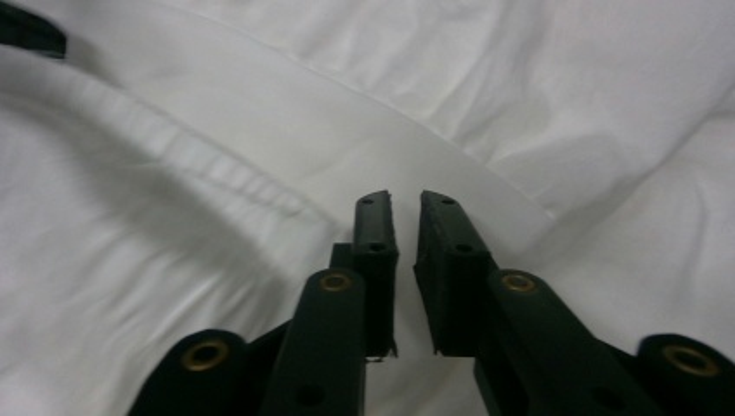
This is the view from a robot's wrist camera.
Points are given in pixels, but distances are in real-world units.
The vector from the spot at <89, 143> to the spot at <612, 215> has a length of 24.1 centimetres.
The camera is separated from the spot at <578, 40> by 19.7 centimetres.
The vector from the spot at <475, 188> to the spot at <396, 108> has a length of 5.6 centimetres.
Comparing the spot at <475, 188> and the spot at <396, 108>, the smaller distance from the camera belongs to the spot at <475, 188>.
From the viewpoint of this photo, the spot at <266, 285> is 14.0 centimetres away.
